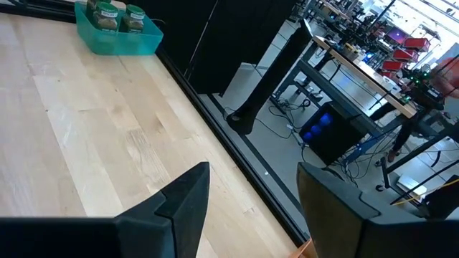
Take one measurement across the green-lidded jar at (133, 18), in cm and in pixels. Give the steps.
Actual size: about 4.8 cm
Edges: (122, 17), (142, 20)
Size in the image = sqrt((142 - 122)^2 + (20 - 17)^2) = 20 px
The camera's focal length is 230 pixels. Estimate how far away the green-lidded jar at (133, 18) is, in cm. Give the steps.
Distance from the camera = focal length * actual size / size in the image = 230 * 4.8 / 20 = 55.2 cm
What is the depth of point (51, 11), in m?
0.558
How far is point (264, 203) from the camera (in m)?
0.485
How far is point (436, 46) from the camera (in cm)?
274.4
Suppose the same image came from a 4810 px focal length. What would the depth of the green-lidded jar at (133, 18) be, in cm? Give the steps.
Distance from the camera = focal length * actual size / size in the image = 4810 * 4.8 / 20 = 1154.4 cm
